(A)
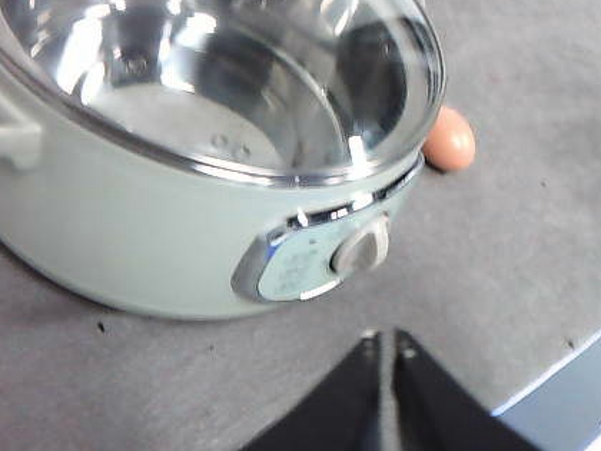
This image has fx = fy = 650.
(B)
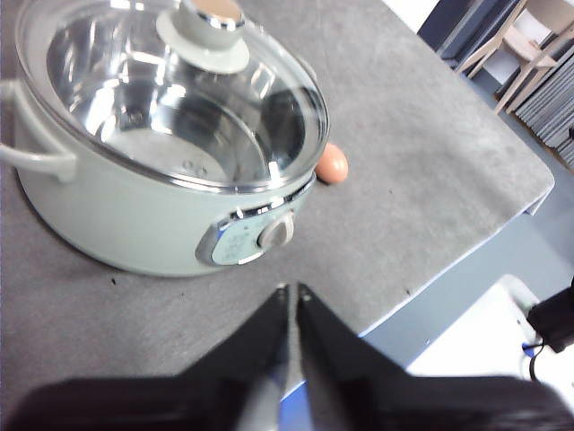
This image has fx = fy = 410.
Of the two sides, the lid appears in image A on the left.
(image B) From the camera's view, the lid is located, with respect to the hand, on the left.
